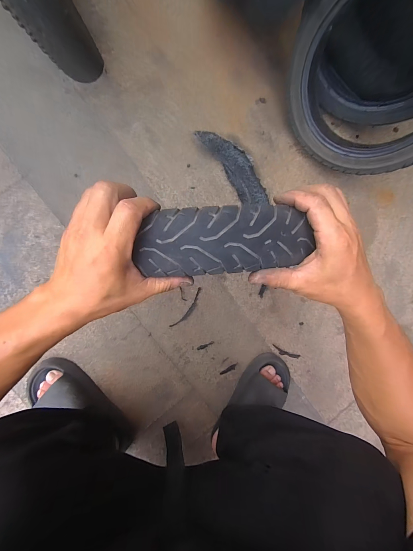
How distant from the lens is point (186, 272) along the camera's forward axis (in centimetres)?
23.4

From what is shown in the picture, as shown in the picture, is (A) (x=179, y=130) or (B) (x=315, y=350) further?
(B) (x=315, y=350)

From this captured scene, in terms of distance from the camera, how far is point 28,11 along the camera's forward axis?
0.271 m

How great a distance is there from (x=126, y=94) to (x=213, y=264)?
534 millimetres

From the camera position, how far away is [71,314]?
221mm

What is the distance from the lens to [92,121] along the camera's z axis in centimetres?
54.3

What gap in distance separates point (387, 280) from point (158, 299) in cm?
57.9

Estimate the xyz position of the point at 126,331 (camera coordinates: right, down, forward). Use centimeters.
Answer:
(-18.0, 12.5, 56.8)

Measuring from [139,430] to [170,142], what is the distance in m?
0.659

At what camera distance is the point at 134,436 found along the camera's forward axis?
1.877 feet

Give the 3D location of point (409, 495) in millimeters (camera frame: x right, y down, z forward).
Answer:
(176, 190, 218)

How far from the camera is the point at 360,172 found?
1.742 ft

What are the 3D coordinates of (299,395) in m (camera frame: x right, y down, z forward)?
(0.234, 0.301, 0.631)

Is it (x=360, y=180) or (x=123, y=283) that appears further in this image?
(x=360, y=180)

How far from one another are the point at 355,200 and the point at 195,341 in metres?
0.526

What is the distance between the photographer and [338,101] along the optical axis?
0.561 meters

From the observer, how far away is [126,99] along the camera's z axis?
0.553 meters

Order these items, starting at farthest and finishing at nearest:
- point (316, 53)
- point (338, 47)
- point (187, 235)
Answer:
point (338, 47) → point (316, 53) → point (187, 235)

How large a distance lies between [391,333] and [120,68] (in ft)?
2.291

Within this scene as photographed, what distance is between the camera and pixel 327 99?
1.862 ft

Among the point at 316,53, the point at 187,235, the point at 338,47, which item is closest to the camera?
the point at 187,235

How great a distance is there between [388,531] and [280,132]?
26.56 inches

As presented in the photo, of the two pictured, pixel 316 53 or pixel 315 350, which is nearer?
pixel 316 53
